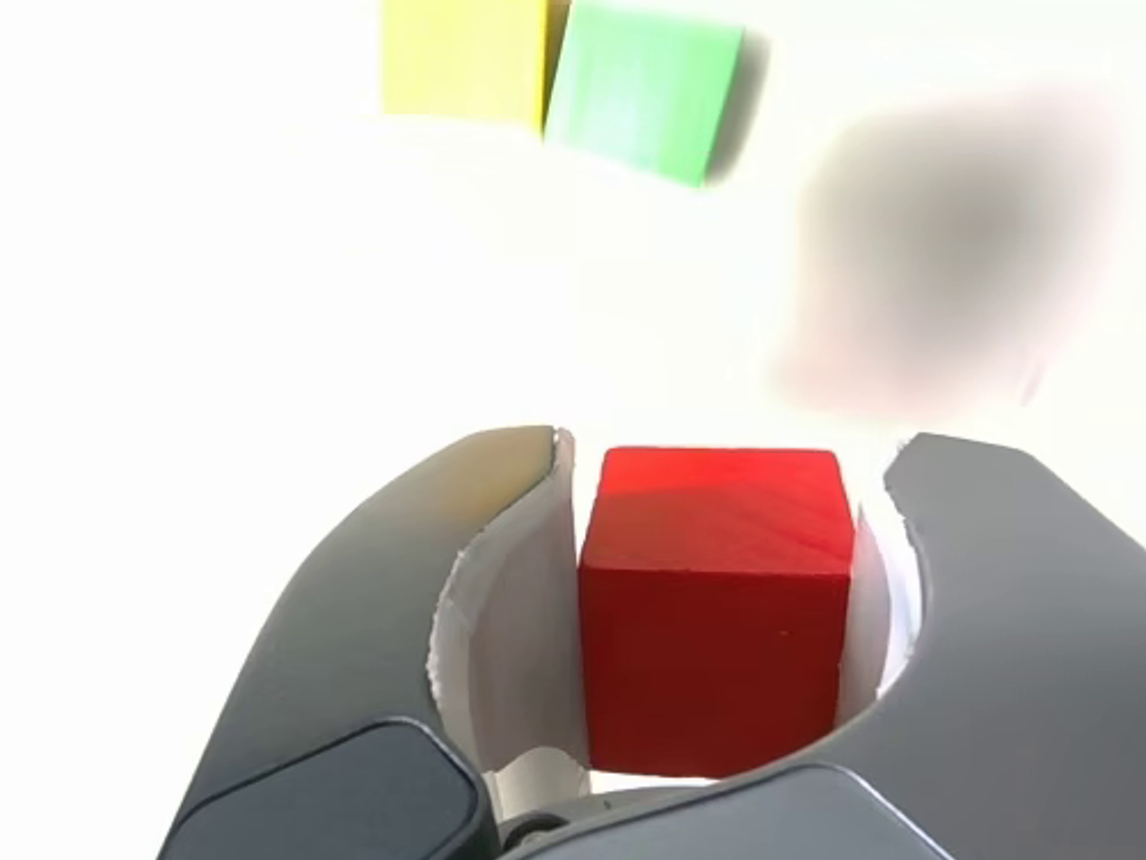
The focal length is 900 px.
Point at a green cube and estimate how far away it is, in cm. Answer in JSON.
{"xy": [639, 92], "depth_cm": 22.0}
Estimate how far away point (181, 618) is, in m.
0.341
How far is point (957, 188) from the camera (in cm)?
24.1
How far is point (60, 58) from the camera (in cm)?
26.3
